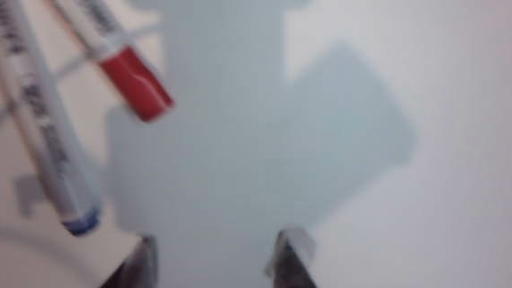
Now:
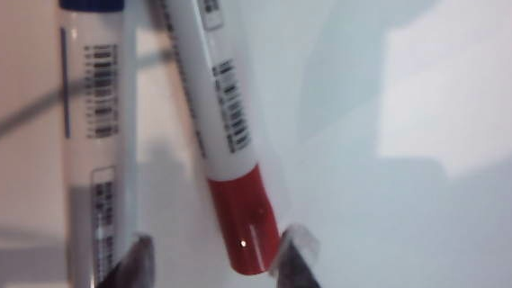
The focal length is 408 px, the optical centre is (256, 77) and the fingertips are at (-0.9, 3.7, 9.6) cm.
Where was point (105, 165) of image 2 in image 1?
[25, 73]
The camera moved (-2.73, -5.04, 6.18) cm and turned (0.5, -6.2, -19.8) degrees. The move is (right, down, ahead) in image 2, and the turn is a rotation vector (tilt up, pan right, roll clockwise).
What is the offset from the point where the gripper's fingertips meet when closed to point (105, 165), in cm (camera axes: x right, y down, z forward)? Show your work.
Same point in image 1: (25, 73)
Lens distortion: small
Without the rotation = (25, 73) rotated by (-0.5, 6.2, 19.8) degrees = (93, 10)
Shift in y = 10 - 165 = -155 px
Pixels from centre = 10 - 77 = -67 px
Depth = (focal length * move down - pixels from centre * move ahead) / shift = (408 * (-5.04) - (-67) * 6.18) / (-155) = (-2056.32 - (-414.06)) / (-155) = -1642.26 / (-155) = 10.6 cm
Right of the camera = (x - centre x) * depth / focal length = (105 - 256) * 10.6 / 408 = -3.9 cm
Down from the camera = (y - centre y) * depth / focal length = (165 - 77) * 10.6 / 408 = 2.3 cm
From the fingertips = (right, down, depth) - fingertips = (-3.9, 2.3, 10.6) - (-0.9, 3.7, 9.6) = (-3.0, -1.4, 1.0) cm
Between the fingers? no
